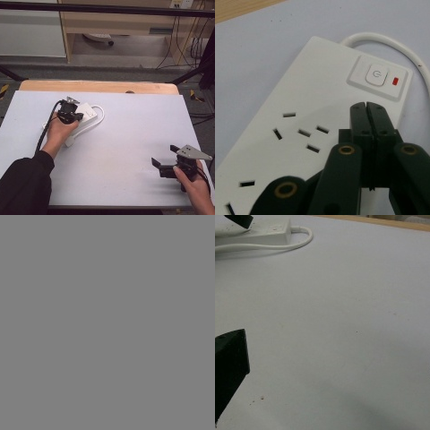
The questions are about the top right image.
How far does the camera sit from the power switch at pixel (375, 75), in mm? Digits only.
133
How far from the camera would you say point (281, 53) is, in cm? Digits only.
18.3
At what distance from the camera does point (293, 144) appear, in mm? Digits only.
116
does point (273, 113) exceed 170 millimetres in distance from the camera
no
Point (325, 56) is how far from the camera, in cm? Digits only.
14.6
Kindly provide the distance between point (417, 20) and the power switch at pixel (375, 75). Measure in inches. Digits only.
4.5
